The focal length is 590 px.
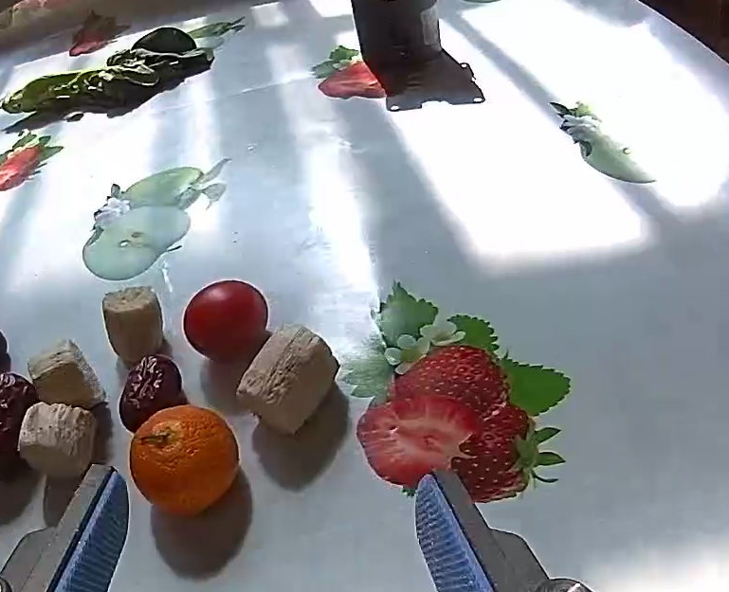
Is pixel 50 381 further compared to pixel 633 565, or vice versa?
pixel 50 381

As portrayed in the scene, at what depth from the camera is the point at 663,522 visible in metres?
0.152

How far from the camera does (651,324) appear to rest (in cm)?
20.2

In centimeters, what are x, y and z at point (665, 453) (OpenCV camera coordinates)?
(10.0, 4.9, 16.7)

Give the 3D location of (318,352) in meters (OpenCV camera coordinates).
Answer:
(-0.015, 0.018, 0.186)

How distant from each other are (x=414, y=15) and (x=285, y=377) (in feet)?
0.884

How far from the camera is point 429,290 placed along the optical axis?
22.9cm

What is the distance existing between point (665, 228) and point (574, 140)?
77 mm

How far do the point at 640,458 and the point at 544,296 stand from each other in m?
0.075

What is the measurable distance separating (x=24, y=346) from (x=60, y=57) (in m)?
0.447

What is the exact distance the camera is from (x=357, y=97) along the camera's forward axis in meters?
0.346

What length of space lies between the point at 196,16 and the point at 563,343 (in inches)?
19.54

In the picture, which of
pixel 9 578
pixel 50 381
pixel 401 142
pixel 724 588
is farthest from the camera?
pixel 401 142

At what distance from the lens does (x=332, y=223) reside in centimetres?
26.6

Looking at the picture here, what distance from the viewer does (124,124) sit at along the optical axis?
0.377 meters

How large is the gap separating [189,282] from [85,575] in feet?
0.605

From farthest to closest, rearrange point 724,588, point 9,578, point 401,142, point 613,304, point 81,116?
1. point 81,116
2. point 401,142
3. point 613,304
4. point 724,588
5. point 9,578

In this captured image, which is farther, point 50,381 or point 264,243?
point 264,243

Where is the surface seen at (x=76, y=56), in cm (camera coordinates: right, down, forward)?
(-29.5, -26.1, 52.6)

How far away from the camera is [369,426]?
19.1 centimetres

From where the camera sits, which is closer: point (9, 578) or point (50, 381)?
point (9, 578)

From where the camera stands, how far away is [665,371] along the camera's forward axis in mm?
187

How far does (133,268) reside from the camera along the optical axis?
26.5 centimetres
